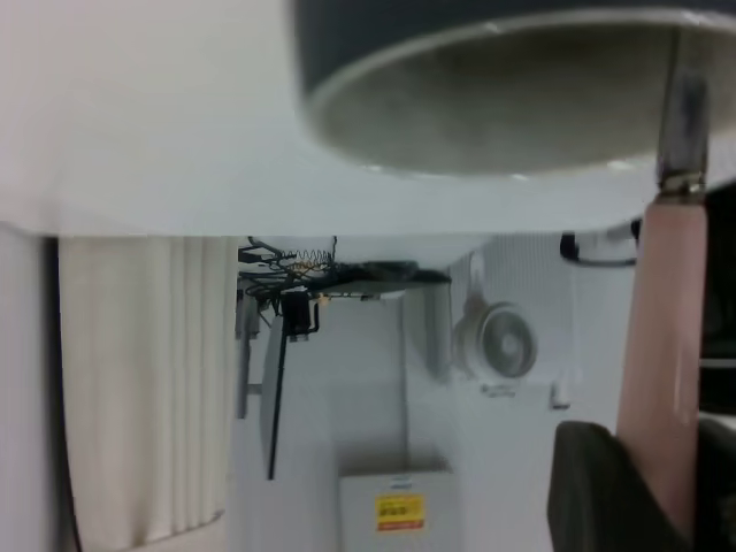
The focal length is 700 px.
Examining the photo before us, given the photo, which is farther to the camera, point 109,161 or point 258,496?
point 258,496

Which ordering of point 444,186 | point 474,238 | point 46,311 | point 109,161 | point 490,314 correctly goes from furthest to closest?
point 490,314, point 474,238, point 46,311, point 444,186, point 109,161

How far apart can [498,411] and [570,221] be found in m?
2.169

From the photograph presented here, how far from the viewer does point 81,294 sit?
72.2cm

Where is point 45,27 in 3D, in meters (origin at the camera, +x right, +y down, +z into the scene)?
(-0.126, -0.102, 0.281)

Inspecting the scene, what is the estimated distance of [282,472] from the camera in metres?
2.683

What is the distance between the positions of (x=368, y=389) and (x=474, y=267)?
668 mm

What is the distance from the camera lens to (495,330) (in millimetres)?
2397

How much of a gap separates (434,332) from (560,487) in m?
2.674

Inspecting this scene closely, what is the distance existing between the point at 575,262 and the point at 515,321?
1.550 feet

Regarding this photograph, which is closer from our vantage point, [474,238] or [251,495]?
[474,238]

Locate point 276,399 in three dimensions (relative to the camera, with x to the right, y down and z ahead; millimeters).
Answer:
(-194, 265, 1576)

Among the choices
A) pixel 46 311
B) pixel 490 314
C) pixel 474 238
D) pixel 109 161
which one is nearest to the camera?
pixel 109 161

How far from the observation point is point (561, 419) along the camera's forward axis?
9.066 feet

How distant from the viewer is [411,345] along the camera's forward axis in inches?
109.08

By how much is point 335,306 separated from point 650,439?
8.747 feet

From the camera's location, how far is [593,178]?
0.526 metres

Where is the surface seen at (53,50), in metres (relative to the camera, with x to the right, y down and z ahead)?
(-0.132, -0.099, 0.301)

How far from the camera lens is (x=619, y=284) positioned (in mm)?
2769

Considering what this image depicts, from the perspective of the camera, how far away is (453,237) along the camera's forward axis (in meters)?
1.202

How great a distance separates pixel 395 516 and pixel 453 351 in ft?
2.217

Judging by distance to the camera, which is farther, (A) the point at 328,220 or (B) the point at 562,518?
(A) the point at 328,220

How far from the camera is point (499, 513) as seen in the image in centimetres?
271.0
